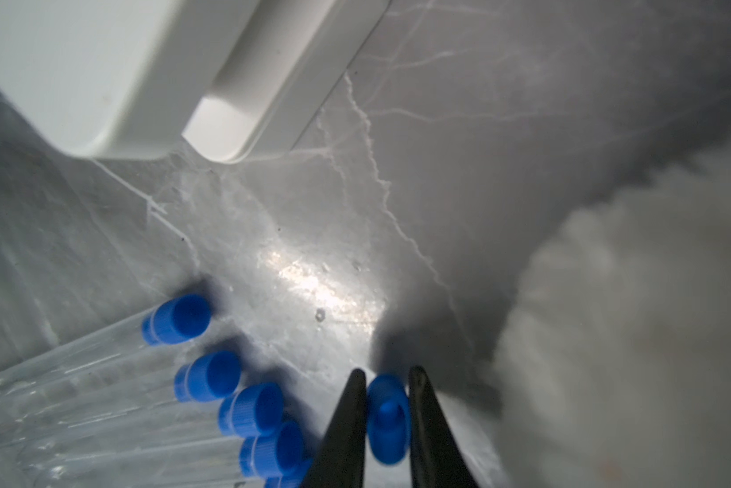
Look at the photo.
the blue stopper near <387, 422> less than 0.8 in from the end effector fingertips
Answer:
yes
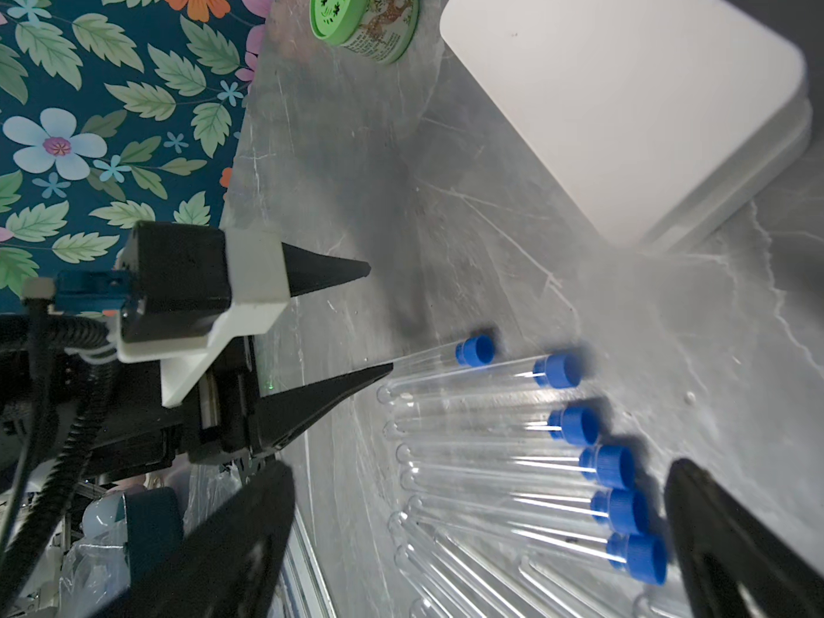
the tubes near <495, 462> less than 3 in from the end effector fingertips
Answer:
no
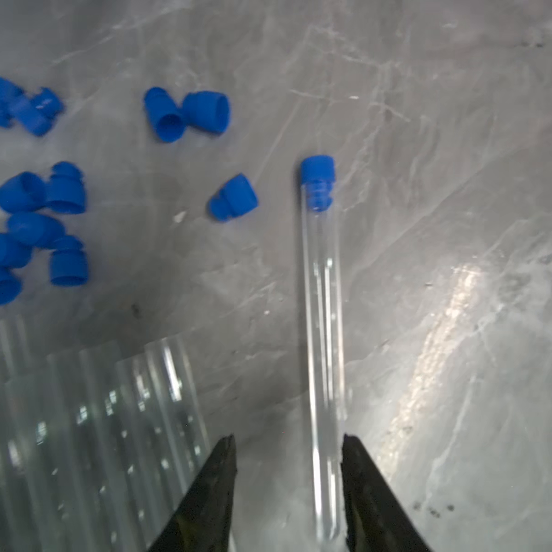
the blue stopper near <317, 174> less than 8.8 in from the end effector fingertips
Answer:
yes
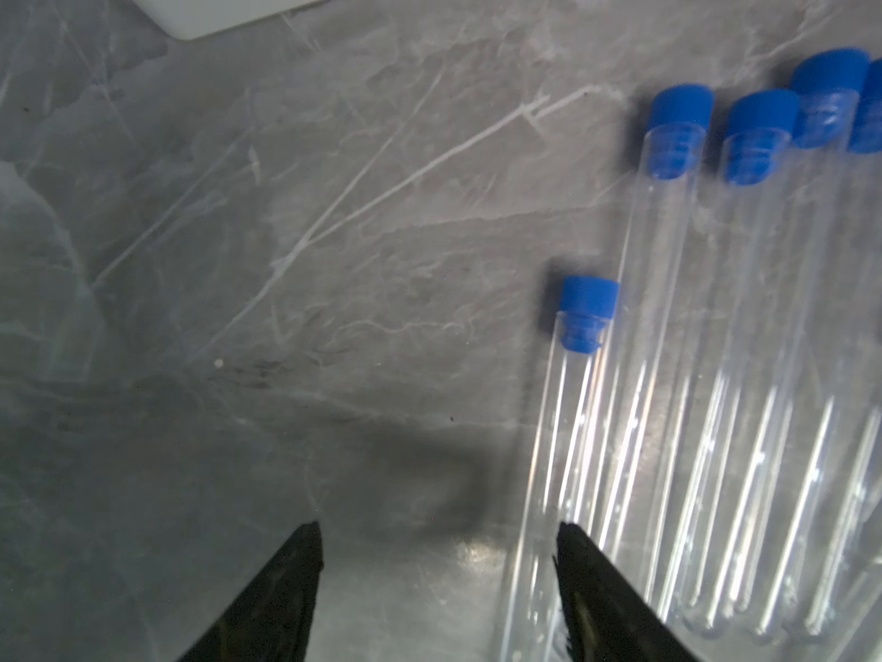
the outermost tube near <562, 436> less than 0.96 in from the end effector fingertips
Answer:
no
